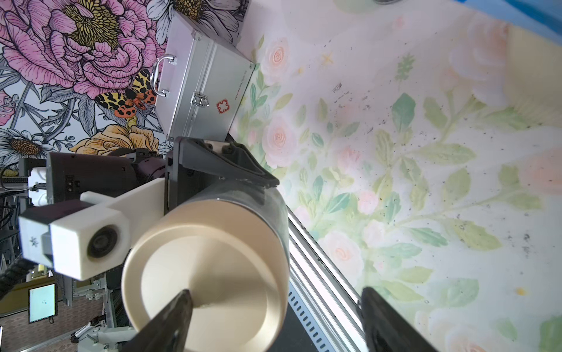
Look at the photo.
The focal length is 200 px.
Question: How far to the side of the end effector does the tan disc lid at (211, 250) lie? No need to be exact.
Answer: Left by 3 centimetres

